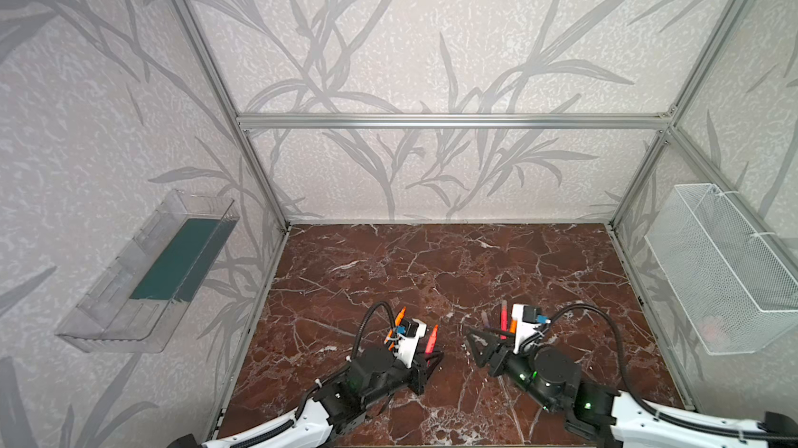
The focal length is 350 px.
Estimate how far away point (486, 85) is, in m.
0.918
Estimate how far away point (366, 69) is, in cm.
88.0
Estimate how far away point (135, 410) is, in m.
0.672
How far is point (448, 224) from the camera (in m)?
1.236
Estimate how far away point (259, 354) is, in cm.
93.0
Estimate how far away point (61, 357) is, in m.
0.536
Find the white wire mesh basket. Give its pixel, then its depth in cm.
(734, 290), 64.2 cm
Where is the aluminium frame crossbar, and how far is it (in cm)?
(404, 121), 97.5 cm
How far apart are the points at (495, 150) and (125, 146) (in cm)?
87.5
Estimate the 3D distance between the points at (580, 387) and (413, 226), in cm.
77.7
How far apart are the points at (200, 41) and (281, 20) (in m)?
0.192
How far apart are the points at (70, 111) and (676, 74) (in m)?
1.257
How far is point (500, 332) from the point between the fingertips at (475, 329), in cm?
5.1
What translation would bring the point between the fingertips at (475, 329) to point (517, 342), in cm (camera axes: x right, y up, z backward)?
6.6, -0.6, 8.5
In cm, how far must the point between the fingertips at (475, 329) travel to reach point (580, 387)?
22.1
